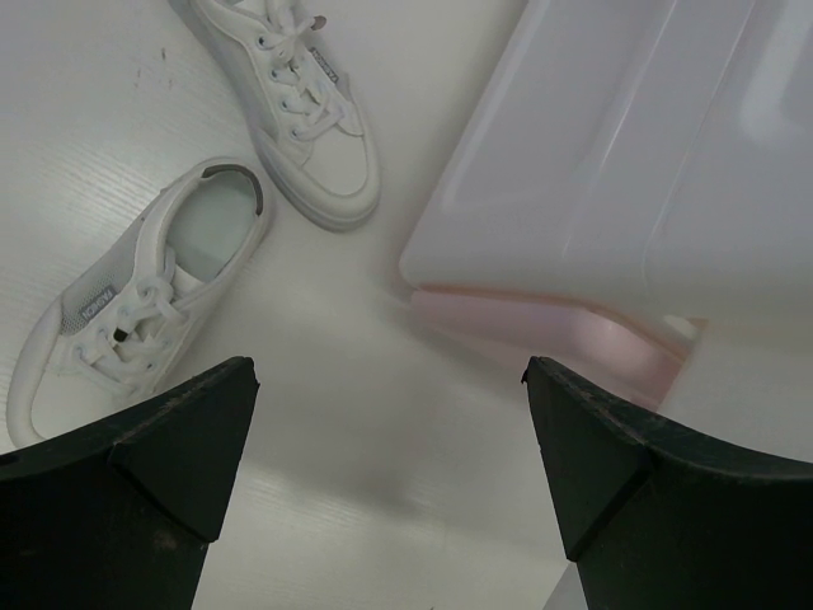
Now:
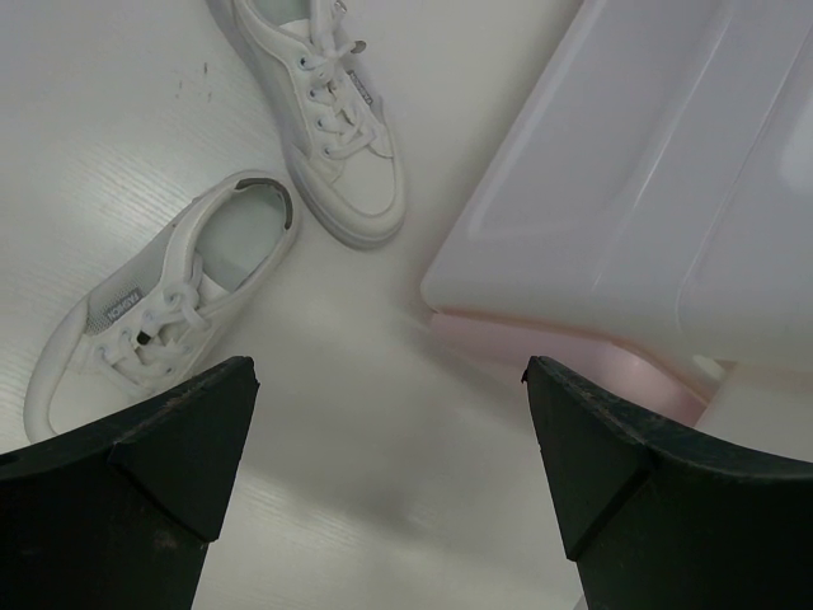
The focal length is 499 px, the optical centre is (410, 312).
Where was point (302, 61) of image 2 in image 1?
[261, 40]
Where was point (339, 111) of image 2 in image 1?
[304, 90]
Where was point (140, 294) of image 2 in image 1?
[113, 291]
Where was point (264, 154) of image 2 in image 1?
[232, 139]
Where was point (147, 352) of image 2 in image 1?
[126, 349]
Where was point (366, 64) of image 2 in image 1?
[328, 39]
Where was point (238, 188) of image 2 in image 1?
[204, 177]
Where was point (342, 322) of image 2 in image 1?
[324, 306]
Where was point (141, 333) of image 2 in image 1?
[118, 330]
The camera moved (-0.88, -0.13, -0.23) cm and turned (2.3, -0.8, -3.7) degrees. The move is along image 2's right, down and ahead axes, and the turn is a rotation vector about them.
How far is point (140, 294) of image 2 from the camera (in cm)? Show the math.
In image 1: (113, 291)
Lens distortion: small
Corrected for the turn = (113, 291) rotated by (-2.3, 0.8, 3.7) degrees = (124, 292)
Parallax in x = 124 − 140 = -16 px
Pixels from centre = 124 − 410 = -286 px
Depth = (focal length × move right − pixels from centre × move ahead) / parallax = (499 × (-0.88) − (-286) × (-0.23)) / (-16) = (-439.12 − 65.78) / (-16) = -504.9 / (-16) = 31.6 cm
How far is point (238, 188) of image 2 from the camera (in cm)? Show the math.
In image 1: (204, 177)
Lens distortion: small
Corrected for the turn = (204, 177) rotated by (-2.3, 0.8, 3.7) degrees = (223, 186)
Parallax in x = 223 − 238 = -15 px
Pixels from centre = 223 − 410 = -187 px
Depth = (focal length × move right − pixels from centre × move ahead) / parallax = (499 × (-0.88) − (-187) × (-0.23)) / (-15) = (-439.12 − 43.01) / (-15) = -482.13 / (-15) = 32.1 cm
